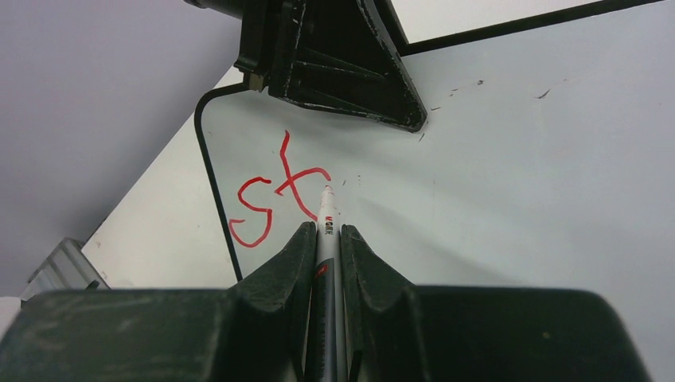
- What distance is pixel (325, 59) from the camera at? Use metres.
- Depth: 0.174 metres.
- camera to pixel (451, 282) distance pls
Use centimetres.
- Roughly 22.0 centimetres.
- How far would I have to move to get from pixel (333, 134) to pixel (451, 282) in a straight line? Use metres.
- roughly 0.121 metres
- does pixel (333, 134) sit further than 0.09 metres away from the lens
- yep
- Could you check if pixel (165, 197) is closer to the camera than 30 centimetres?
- nope
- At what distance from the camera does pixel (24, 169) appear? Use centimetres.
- Depth: 52.1 centimetres.
